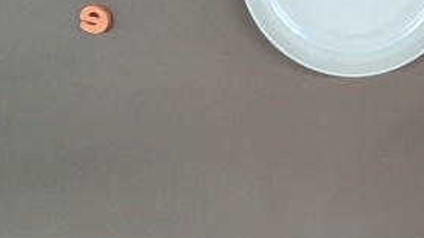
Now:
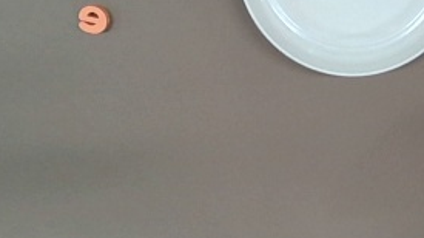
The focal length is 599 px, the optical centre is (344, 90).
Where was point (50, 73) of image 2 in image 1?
[50, 73]
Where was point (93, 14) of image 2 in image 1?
[94, 14]
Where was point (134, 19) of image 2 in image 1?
[135, 19]
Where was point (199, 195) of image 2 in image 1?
[199, 195]
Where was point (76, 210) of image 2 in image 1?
[76, 210]
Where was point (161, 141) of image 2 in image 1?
[161, 141]
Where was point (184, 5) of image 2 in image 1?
[185, 5]
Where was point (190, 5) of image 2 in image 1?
[191, 5]
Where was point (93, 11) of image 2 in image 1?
[94, 11]
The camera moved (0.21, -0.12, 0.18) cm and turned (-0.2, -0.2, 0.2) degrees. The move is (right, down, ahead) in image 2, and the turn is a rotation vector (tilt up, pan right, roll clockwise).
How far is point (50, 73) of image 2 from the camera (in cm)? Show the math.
In image 1: (50, 73)
Lens distortion: small
With the camera's turn undone = (50, 73) rotated by (0.2, 0.2, -0.2) degrees = (52, 72)
Parallax in x = 52 - 50 = 2 px, too small to triangulate
Depth by eye ~ 55.6 cm
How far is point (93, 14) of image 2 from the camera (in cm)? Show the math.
In image 1: (94, 14)
Lens distortion: small
With the camera's turn undone = (94, 14) rotated by (0.2, 0.2, -0.2) degrees = (96, 13)
Parallax in x = 96 - 93 = 3 px, too small to triangulate
Depth by eye ~ 53.6 cm
